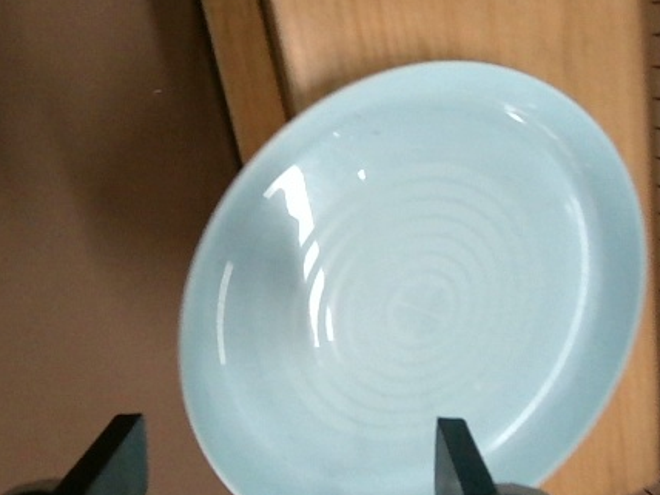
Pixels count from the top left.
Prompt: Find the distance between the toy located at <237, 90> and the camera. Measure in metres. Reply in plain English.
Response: This photo doesn't show any toy.

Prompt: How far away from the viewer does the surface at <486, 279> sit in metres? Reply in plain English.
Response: The camera sees the surface at <486, 279> at a depth of 0.231 meters.

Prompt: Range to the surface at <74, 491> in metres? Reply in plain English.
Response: The surface at <74, 491> sits 0.120 meters from the camera.

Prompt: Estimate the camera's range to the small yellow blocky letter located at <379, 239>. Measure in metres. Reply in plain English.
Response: The camera can't see the small yellow blocky letter from here.

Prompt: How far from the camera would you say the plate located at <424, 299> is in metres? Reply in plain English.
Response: In this image, the depth of the plate located at <424, 299> is roughly 0.226 meters.

